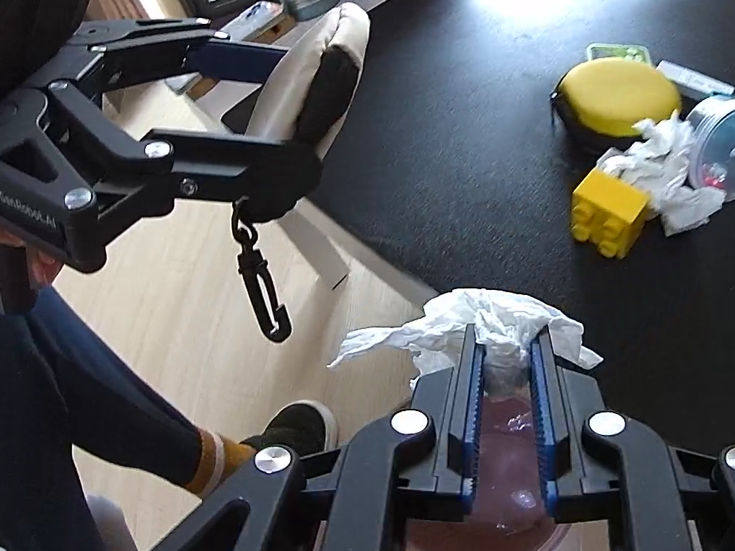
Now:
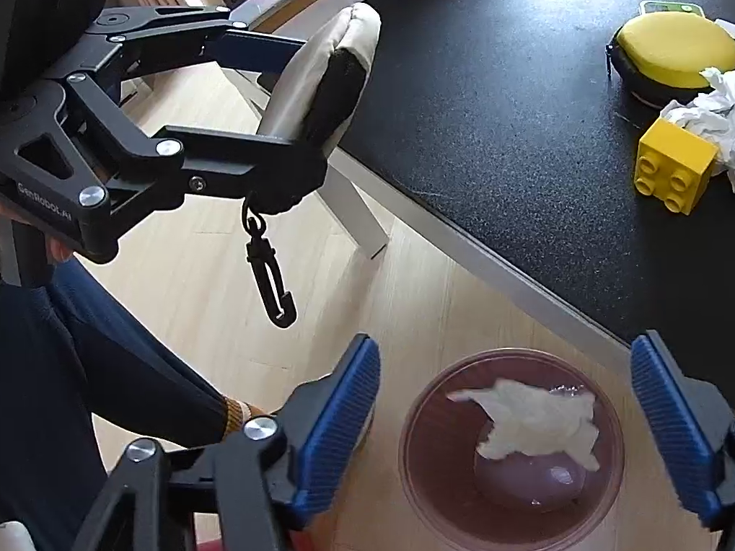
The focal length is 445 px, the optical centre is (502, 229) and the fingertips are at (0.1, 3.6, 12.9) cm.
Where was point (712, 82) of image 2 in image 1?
[645, 134]
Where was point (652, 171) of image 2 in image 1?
[586, 219]
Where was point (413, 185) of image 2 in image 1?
[365, 231]
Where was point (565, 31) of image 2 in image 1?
[513, 77]
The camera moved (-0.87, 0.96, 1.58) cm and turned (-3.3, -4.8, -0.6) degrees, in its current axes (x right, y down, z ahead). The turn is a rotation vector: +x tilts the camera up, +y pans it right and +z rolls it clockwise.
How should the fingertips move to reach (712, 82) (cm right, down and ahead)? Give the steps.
Same point in image 1: (645, 134)
Lens distortion: too large to triangulate
Estimated depth ≈ 17.4 cm
Right of the camera ≈ 9.3 cm
Down from the camera ≈ -6.5 cm
Offset = (right, down, depth) - fingertips = (9.3, -6.5, 17.4) - (0.1, 3.6, 12.9) = (9.2, -10.1, 4.5) cm
Is that point where the fingertips would close? no
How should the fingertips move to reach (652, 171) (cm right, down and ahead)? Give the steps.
Same point in image 1: (586, 219)
Lens distortion: too large to triangulate
Estimated depth ≈ 18.4 cm
Right of the camera ≈ 6.5 cm
Down from the camera ≈ -2.5 cm
Offset = (right, down, depth) - fingertips = (6.5, -2.5, 18.4) - (0.1, 3.6, 12.9) = (6.4, -6.1, 5.5) cm
Is that point where the fingertips would close? no
